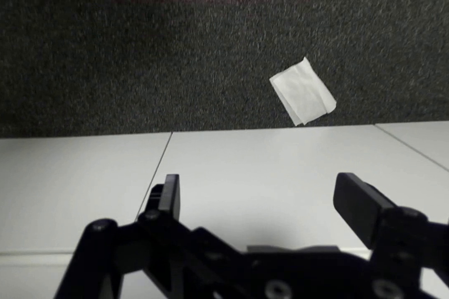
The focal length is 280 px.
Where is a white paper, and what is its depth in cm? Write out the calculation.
Location: (306, 98)
Edges: (288, 68), (318, 117)
Size in the image = sqrt((318 - 288)^2 + (117 - 68)^2) = 57 px
True size: about 19.5 cm
Depth = focal length * true size / size in the image = 280 * 19.5 / 57 = 95.8 cm
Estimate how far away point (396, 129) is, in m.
0.79
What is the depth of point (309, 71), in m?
0.92
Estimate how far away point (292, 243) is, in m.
0.41
